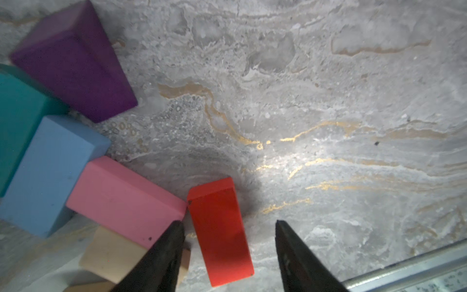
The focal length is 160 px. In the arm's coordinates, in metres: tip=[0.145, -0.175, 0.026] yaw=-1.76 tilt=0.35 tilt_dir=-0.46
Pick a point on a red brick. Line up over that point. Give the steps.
Red brick: at (219, 232)
Spot straight below the gripper: (229, 224)
Error right in the image ≈ -0.006 m
Error up in the image ≈ -0.005 m
Image right, in the arm's axes = (cos(yaw), sin(yaw)) = (cos(-1.76), sin(-1.76)) = (-0.188, -0.982)
Image up, in the arm's axes = (-sin(yaw), cos(yaw)) = (0.982, -0.188)
Move = error right * image right + error up * image up = -0.006 * (-0.188, -0.982) + (-0.005) * (0.982, -0.188) = (-0.004, 0.007) m
Target = tip + move = (0.145, -0.175) + (-0.004, 0.007) = (0.141, -0.168) m
Distance to move = sqrt((-0.004)^2 + 0.007^2) = 0.008 m
Already lined up (within 0.02 m)? 0.008 < 0.02, so yes
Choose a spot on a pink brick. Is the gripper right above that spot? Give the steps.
Pink brick: at (126, 202)
Spot straight below the gripper: (229, 224)
Error right in the image ≈ -0.060 m
Error up in the image ≈ 0.016 m
Image right, in the arm's axes = (cos(yaw), sin(yaw)) = (cos(-1.76), sin(-1.76)) = (-0.188, -0.982)
Image up, in the arm's axes = (-sin(yaw), cos(yaw)) = (0.982, -0.188)
Move = error right * image right + error up * image up = -0.060 * (-0.188, -0.982) + 0.016 * (0.982, -0.188) = (0.027, 0.056) m
Target = tip + move = (0.145, -0.175) + (0.027, 0.056) = (0.172, -0.119) m
Distance to move = sqrt(0.027^2 + 0.056^2) = 0.062 m
Lined up (within 0.02 m)? 0.062 >= 0.02, so no
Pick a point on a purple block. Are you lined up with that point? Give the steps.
Purple block: at (75, 60)
Spot straight below the gripper: (229, 224)
Error right in the image ≈ -0.071 m
Error up in the image ≈ 0.086 m
Image right, in the arm's axes = (cos(yaw), sin(yaw)) = (cos(-1.76), sin(-1.76)) = (-0.188, -0.982)
Image up, in the arm's axes = (-sin(yaw), cos(yaw)) = (0.982, -0.188)
Move = error right * image right + error up * image up = -0.071 * (-0.188, -0.982) + 0.086 * (0.982, -0.188) = (0.098, 0.054) m
Target = tip + move = (0.145, -0.175) + (0.098, 0.054) = (0.243, -0.121) m
Distance to move = sqrt(0.098^2 + 0.054^2) = 0.112 m
Lined up (within 0.02 m)? 0.112 >= 0.02, so no
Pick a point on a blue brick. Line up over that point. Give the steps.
Blue brick: at (50, 171)
Spot straight below the gripper: (229, 224)
Error right in the image ≈ -0.097 m
Error up in the image ≈ 0.034 m
Image right, in the arm's axes = (cos(yaw), sin(yaw)) = (cos(-1.76), sin(-1.76)) = (-0.188, -0.982)
Image up, in the arm's axes = (-sin(yaw), cos(yaw)) = (0.982, -0.188)
Move = error right * image right + error up * image up = -0.097 * (-0.188, -0.982) + 0.034 * (0.982, -0.188) = (0.052, 0.089) m
Target = tip + move = (0.145, -0.175) + (0.052, 0.089) = (0.197, -0.086) m
Distance to move = sqrt(0.052^2 + 0.089^2) = 0.103 m
Already lined up (within 0.02 m)? 0.103 >= 0.02, so no
